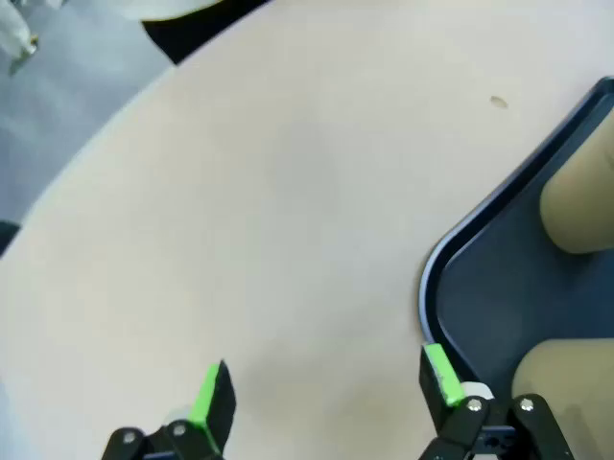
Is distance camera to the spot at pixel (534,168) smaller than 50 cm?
Yes
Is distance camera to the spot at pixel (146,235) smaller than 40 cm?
Yes
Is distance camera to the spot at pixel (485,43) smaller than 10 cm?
No
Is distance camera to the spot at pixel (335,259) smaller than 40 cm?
Yes
